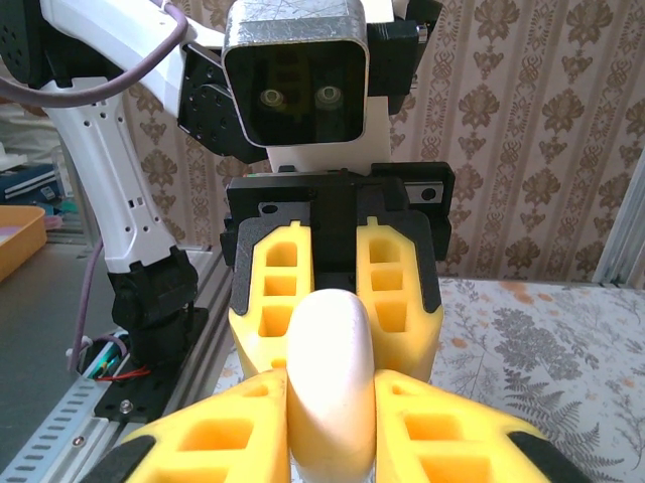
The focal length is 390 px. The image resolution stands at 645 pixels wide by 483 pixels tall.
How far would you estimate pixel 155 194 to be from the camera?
75.2 cm

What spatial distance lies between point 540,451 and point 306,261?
0.087m

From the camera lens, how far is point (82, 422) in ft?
1.362

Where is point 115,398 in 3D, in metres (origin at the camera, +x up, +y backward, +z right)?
(-0.176, -0.434, -0.234)

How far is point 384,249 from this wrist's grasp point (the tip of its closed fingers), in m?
0.059

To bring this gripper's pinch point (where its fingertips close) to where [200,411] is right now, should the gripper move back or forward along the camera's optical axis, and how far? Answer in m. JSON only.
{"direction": "back", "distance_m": 0.021}

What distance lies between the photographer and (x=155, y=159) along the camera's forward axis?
2.367ft

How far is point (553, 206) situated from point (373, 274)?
738mm

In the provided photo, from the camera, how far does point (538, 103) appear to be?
0.658m

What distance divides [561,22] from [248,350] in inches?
28.66

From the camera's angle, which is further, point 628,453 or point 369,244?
point 628,453

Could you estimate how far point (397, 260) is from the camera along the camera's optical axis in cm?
13.5

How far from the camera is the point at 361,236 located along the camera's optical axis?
13.7cm

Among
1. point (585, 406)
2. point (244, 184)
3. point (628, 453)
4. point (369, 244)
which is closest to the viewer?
point (369, 244)

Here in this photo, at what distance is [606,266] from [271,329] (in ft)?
2.842

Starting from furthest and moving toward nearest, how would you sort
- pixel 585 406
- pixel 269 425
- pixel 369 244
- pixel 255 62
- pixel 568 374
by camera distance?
pixel 568 374 → pixel 585 406 → pixel 369 244 → pixel 255 62 → pixel 269 425

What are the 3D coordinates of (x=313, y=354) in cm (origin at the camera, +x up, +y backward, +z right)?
(-2.4, -8.2, -0.2)

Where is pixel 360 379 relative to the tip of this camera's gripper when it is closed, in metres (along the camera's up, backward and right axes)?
(0.007, 0.012, 0.006)

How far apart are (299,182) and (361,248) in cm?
4.2

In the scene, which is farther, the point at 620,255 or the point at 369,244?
the point at 620,255

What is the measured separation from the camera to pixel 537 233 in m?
0.761

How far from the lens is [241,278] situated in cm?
13.0

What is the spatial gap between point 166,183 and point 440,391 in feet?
2.462

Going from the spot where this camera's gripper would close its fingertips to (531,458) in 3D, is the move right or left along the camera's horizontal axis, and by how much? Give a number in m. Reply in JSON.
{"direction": "right", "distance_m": 0.029}

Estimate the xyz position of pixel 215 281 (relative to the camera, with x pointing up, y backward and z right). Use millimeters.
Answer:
(-69, -680, -191)

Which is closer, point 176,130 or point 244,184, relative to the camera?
point 244,184

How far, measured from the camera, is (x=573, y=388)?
48.3 centimetres
